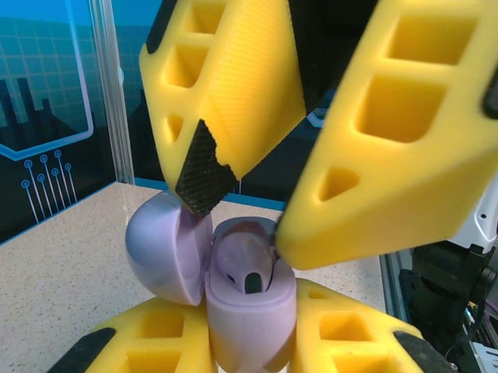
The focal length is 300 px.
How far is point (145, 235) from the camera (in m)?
0.060
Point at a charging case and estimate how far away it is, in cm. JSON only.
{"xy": [250, 315], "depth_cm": 5.6}
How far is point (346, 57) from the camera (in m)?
0.106
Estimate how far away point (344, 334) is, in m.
0.068
